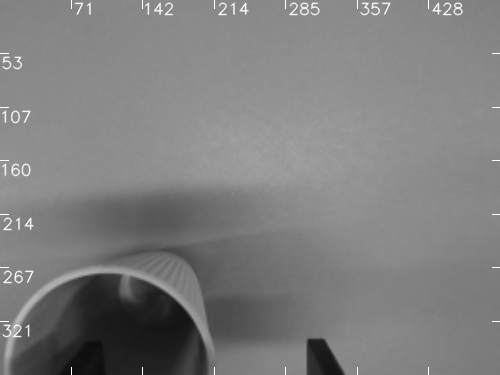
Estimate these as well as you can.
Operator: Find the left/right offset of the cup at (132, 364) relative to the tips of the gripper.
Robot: left 4.4 cm
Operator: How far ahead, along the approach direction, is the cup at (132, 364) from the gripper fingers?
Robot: 3.5 cm
